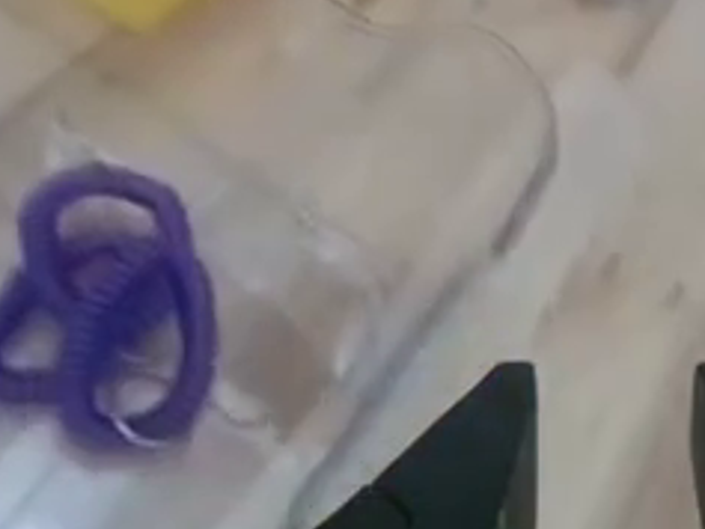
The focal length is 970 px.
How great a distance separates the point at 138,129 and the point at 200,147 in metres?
0.020

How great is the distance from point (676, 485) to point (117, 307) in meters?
0.185

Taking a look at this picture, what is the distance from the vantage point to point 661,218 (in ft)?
1.191

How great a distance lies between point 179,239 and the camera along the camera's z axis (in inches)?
11.37

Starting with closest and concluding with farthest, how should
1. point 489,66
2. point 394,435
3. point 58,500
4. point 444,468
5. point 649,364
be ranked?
point 444,468 → point 58,500 → point 394,435 → point 649,364 → point 489,66

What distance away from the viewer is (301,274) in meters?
0.322

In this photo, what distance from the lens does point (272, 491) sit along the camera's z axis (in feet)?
0.945

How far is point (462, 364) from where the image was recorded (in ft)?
1.043

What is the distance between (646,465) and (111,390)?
0.555ft

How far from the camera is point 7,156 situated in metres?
0.322

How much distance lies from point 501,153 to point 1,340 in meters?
0.181

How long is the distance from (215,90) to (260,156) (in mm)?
30

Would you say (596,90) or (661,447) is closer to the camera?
(661,447)

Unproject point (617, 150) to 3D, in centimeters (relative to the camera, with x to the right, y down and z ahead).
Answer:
(10.6, -4.6, 37.5)

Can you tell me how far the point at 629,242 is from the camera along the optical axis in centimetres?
35.4

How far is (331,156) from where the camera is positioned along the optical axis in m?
0.346

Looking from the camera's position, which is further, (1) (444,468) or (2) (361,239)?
(2) (361,239)

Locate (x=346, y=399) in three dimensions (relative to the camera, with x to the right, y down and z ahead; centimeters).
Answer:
(-0.1, 4.2, 30.5)

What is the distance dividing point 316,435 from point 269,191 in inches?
3.39

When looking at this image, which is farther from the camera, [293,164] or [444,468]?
[293,164]

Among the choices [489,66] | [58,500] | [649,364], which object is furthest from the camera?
[489,66]

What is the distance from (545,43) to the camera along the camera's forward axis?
39.4cm

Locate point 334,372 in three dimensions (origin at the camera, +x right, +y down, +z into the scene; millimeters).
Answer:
(-4, 34, 308)
